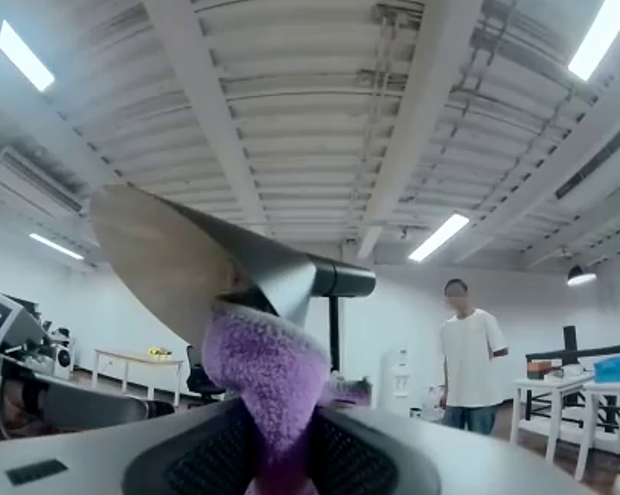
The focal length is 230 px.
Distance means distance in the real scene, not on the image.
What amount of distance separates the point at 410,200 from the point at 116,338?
5.74 metres

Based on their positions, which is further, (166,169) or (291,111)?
(166,169)

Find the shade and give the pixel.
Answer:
(198, 268)

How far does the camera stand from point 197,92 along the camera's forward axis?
1.42 metres

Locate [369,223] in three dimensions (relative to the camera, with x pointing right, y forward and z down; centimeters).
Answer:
(76.7, 297.8, -32.3)

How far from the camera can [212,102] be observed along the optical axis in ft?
5.26

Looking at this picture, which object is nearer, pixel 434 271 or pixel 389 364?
pixel 389 364

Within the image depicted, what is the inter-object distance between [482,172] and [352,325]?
276.0cm

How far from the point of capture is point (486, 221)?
3.08 metres

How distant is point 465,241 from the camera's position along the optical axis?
3.62 meters

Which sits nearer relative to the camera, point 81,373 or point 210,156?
point 210,156

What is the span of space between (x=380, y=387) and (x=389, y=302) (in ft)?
4.62

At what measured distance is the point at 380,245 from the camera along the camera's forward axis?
13.732 ft

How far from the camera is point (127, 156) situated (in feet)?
6.99

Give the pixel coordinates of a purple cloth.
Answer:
[270,421]

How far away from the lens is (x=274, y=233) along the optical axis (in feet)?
12.97

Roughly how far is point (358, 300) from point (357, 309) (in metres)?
0.16

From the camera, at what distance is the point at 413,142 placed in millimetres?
1753

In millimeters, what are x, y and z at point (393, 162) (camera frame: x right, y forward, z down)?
(782, 2092, -803)
